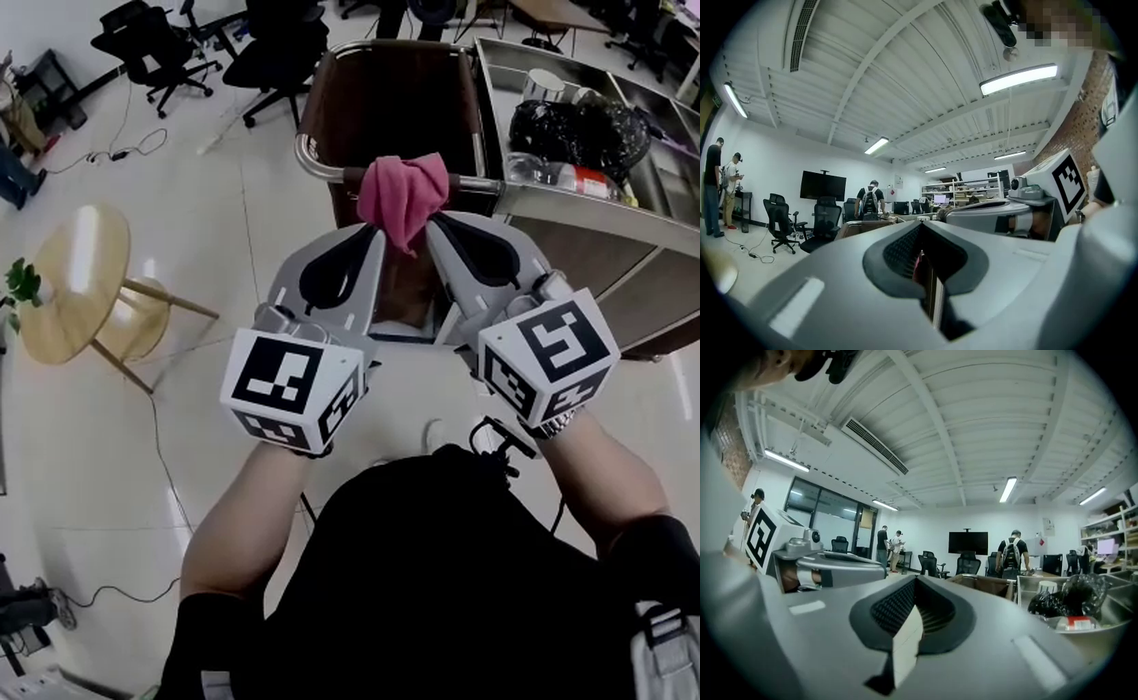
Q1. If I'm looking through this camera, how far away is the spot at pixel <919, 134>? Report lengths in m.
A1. 2.87 meters

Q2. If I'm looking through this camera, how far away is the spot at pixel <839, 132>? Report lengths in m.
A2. 2.74 meters

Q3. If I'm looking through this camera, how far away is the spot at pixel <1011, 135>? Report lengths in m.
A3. 2.77 meters

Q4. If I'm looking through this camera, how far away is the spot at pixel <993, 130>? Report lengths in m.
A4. 2.90 meters

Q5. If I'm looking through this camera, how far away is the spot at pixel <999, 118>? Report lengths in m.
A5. 2.39 meters

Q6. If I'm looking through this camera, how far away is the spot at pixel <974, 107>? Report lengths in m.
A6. 1.99 meters

